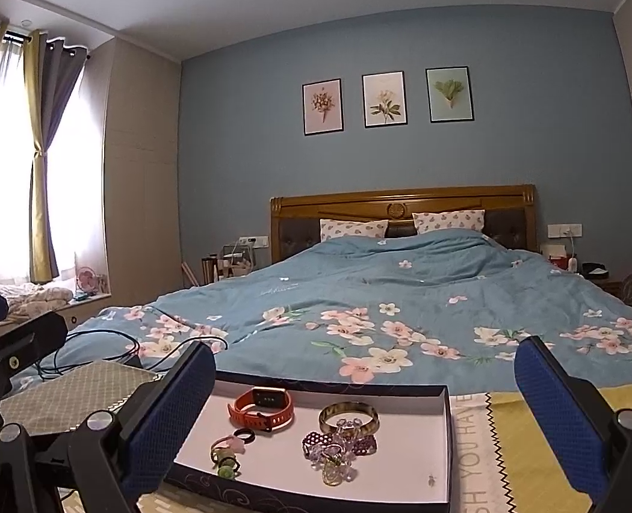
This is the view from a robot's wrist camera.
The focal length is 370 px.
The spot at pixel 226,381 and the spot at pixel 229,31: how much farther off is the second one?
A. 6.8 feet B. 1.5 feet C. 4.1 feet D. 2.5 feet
A.
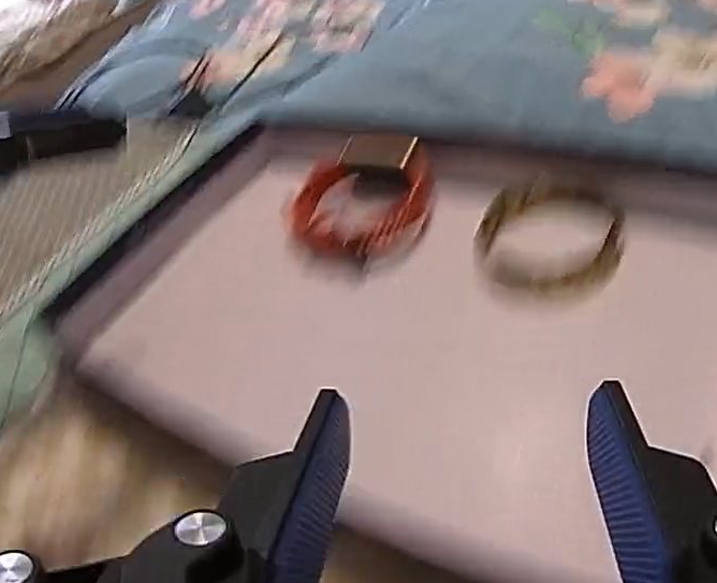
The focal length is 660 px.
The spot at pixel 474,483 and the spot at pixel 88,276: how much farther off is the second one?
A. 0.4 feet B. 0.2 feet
A.
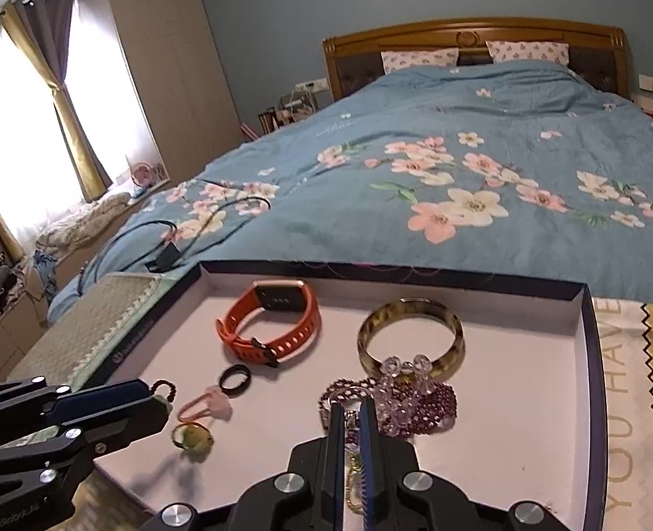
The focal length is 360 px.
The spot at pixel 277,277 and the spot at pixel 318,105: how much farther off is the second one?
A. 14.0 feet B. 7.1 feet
B.
